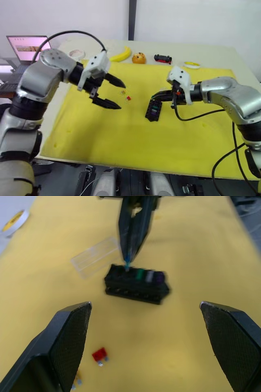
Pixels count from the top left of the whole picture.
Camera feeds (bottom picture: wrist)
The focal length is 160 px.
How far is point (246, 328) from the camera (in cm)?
6.5
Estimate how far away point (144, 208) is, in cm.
15.8
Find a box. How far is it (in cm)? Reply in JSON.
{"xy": [137, 283], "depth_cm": 22.5}
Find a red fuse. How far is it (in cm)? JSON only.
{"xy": [100, 354], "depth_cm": 21.4}
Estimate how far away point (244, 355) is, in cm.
6.3
